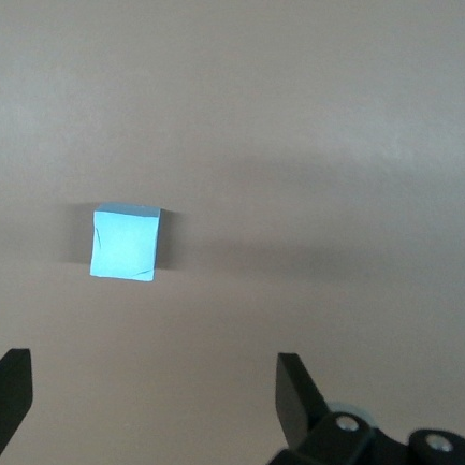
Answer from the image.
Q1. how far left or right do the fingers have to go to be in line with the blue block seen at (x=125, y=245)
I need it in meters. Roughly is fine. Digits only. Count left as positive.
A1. 0.04

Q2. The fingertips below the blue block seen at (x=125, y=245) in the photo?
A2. yes

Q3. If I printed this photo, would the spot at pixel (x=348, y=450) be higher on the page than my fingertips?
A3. no

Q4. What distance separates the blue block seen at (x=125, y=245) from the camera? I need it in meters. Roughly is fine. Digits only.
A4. 0.38

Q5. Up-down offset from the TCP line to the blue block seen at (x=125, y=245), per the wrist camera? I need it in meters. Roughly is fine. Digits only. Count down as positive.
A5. -0.02

